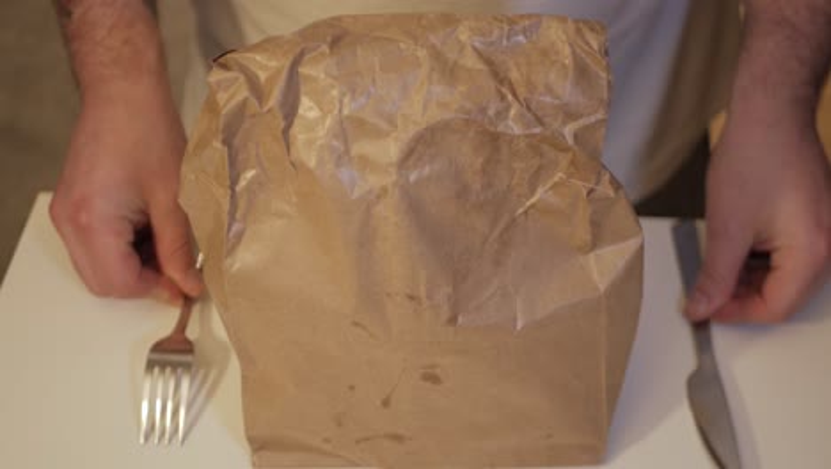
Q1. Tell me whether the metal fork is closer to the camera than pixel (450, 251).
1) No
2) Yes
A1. 1) No

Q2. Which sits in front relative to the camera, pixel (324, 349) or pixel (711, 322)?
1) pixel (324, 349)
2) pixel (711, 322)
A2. 1) pixel (324, 349)

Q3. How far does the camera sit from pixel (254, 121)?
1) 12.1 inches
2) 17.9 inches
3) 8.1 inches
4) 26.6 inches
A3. 4) 26.6 inches

